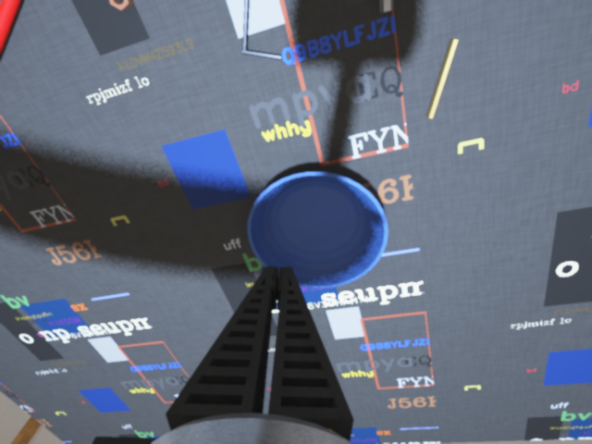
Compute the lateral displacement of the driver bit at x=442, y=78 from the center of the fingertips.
10.7 cm right
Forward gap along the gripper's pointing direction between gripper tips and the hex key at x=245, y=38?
13.1 cm
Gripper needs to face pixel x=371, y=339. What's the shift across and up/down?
9.3 cm right / 20.4 cm down
